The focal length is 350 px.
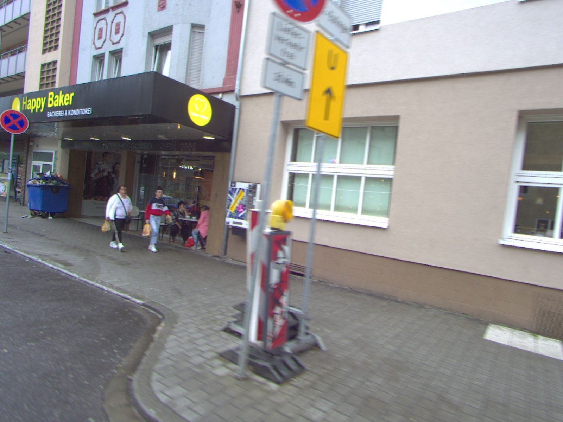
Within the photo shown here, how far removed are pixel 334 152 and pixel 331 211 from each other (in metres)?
1.26

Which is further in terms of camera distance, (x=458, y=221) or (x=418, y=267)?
(x=418, y=267)

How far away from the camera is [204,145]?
9554mm

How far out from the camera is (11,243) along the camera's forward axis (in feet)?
28.5

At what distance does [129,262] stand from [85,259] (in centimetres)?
95

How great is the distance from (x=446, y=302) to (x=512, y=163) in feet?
7.92

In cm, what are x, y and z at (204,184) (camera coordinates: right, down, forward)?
(-367, -122, 1718)

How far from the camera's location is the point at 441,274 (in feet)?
18.9

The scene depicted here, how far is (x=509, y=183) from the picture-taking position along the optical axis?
5.28 meters

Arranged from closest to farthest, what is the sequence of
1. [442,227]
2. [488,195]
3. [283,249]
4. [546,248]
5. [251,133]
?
1. [283,249]
2. [546,248]
3. [488,195]
4. [442,227]
5. [251,133]

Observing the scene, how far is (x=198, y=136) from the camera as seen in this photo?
912 centimetres

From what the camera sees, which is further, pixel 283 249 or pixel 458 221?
pixel 458 221

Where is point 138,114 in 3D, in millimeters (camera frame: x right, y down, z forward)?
(-2818, -1847, 7179)

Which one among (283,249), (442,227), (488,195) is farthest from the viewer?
(442,227)

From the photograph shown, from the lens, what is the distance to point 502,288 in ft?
17.1

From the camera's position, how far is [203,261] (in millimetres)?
8423

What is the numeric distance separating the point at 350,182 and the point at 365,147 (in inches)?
30.3

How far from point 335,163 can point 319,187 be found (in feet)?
2.18

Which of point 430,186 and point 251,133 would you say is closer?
point 430,186

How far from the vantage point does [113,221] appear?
28.8 feet

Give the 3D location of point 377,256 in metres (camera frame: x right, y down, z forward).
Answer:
(1.84, 0.83, 6.47)

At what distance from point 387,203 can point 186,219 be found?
5985 millimetres

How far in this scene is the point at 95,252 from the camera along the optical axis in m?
8.34
